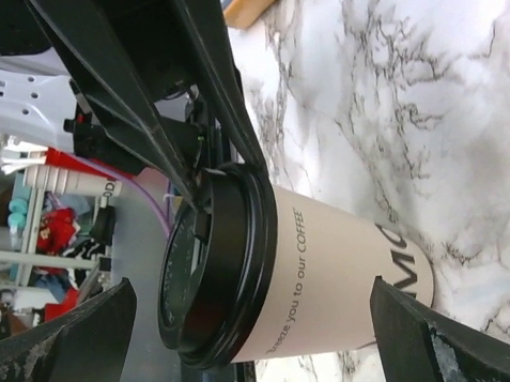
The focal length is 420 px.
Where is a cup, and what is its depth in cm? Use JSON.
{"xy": [269, 272], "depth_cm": 15.0}
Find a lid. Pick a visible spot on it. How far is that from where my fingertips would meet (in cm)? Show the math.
Where the fingertips would meet: at (251, 293), depth: about 14.9 cm
Lid: at (217, 270), depth: about 14.9 cm
Forward = object depth - fingertip depth = 14.9 - 14.9 = 0.0 cm
Right of the fingertips: about -1.2 cm
Down from the fingertips: about -0.8 cm
Total distance = sqrt(forward^2 + right^2 + down^2) = sqrt(0.0^2 + (-1.2)^2 + (-0.8)^2) = 1.4 cm
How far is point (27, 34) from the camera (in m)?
0.264
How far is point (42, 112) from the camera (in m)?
0.400
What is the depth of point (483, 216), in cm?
19.7
